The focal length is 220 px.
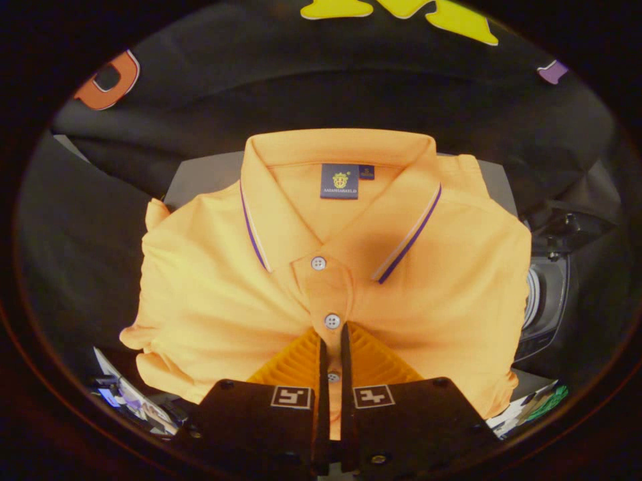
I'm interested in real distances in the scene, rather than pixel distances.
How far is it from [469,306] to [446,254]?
47 mm

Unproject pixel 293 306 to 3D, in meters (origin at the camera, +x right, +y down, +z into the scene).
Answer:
(-0.019, 0.051, 0.140)

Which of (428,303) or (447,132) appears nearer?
(428,303)

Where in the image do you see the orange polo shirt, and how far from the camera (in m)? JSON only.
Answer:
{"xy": [332, 267], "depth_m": 0.137}

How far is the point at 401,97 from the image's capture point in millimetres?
451

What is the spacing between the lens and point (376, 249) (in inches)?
5.26

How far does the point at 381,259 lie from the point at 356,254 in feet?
0.055

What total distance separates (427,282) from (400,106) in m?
0.645

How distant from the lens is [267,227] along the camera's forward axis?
0.493ft

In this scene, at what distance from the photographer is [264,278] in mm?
148

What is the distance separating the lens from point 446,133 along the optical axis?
59.7 centimetres

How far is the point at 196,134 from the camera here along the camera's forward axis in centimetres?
56.2

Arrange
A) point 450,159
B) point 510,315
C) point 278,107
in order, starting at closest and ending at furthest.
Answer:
point 510,315
point 450,159
point 278,107

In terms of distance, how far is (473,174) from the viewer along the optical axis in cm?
14.8

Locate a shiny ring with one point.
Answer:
(533,296)

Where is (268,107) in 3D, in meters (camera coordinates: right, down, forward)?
(-0.162, -0.443, 0.495)

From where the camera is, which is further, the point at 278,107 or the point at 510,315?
the point at 278,107

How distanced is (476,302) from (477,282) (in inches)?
0.66

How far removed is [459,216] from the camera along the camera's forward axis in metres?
0.138
